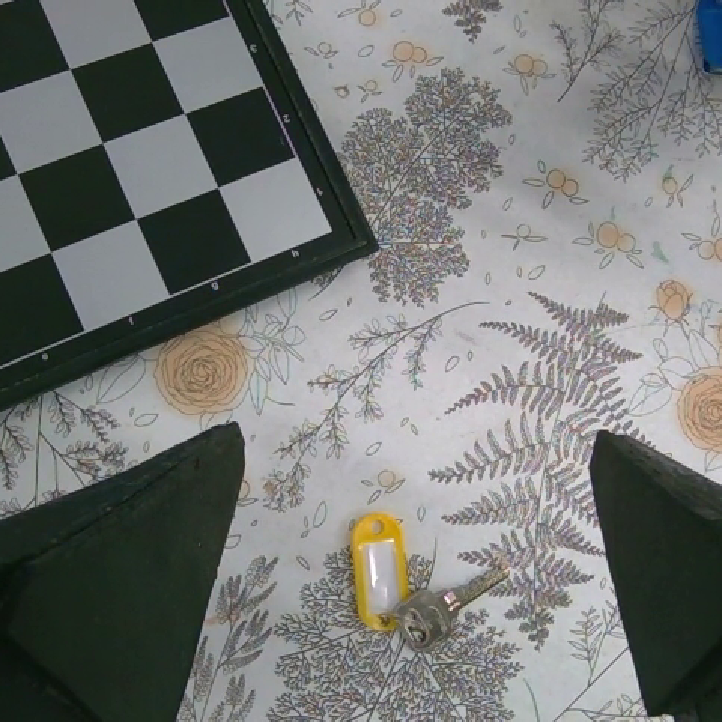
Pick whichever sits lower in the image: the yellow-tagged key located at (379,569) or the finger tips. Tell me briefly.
In the image, the yellow-tagged key located at (379,569) appears lower than the finger tips.
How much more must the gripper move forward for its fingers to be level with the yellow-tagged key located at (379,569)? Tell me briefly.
Something like 1 in.
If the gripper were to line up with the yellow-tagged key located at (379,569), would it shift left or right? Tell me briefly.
Left, as far as I can tell.
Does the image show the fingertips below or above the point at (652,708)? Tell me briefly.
In the image, the fingertips are above the point at (652,708).
